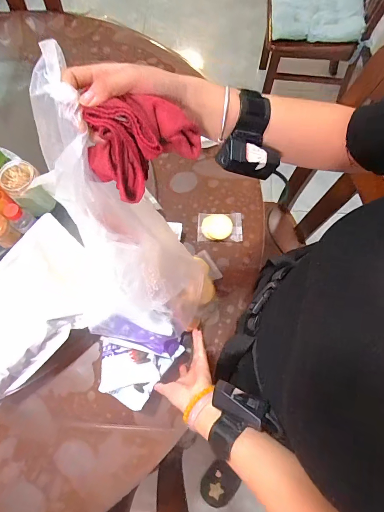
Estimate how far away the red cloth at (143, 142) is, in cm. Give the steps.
Opposite edges: (87, 148), (201, 148)
True size ≈ 11.2 cm
Size in the image = 201 - 87 = 114 px
Focal length ≈ 310 px
Depth = focal length × true size / size in the image = 310 × 11.2 / 114 = 30.5 cm
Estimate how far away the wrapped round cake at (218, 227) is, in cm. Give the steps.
Opposite edges: (197, 228), (242, 228)
True size ≈ 10.2 cm
Size in the image = 242 - 197 = 45 px
Depth = focal length × true size / size in the image = 310 × 10.2 / 45 = 70.3 cm
